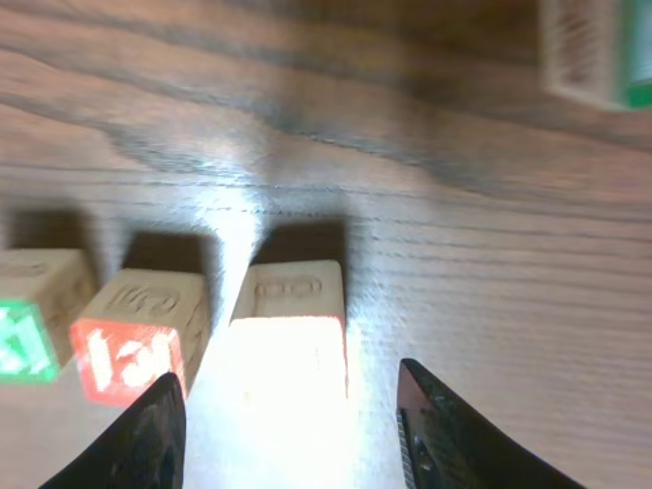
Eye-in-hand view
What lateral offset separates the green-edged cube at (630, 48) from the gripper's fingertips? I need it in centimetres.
right by 6.4 centimetres
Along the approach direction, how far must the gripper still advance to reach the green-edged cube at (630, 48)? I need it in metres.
0.015 metres
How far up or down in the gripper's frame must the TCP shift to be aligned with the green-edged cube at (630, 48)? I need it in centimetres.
up by 7.0 centimetres
